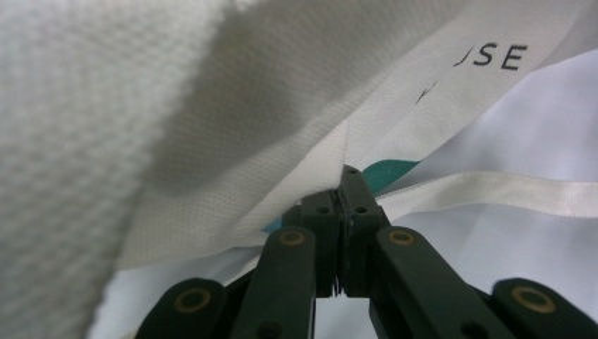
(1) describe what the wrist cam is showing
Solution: Dark gripper fingers are up against off-white woven fabric with some dark lettering and a bit of teal, with a pale strap lying on a white surface to the right.
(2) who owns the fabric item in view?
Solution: Can't tell who owns it from the photo.
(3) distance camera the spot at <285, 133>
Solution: Roughly 0.091 m.
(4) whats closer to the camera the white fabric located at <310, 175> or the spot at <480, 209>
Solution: The white fabric located at <310, 175>.
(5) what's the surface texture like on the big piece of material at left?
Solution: It has a fine, bumpy woven-looking texture.
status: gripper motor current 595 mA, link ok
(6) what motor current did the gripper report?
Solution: The gripper reported 595 mA.
